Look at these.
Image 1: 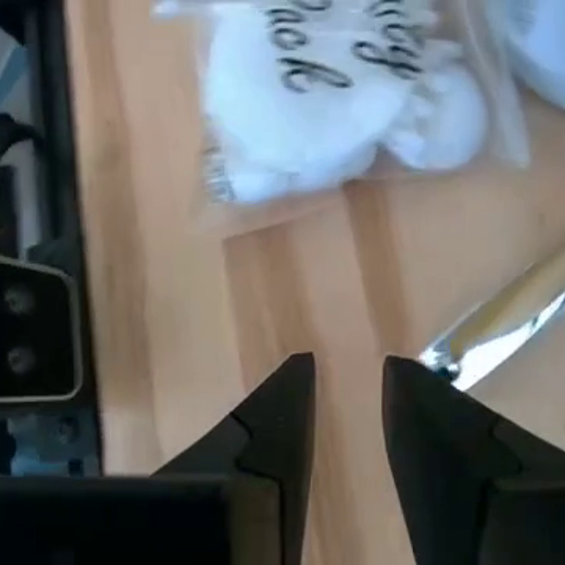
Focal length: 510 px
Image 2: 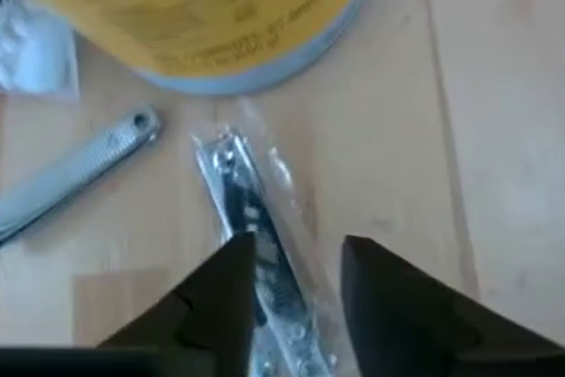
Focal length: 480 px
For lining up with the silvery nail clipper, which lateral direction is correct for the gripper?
Left

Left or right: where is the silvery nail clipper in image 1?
Right

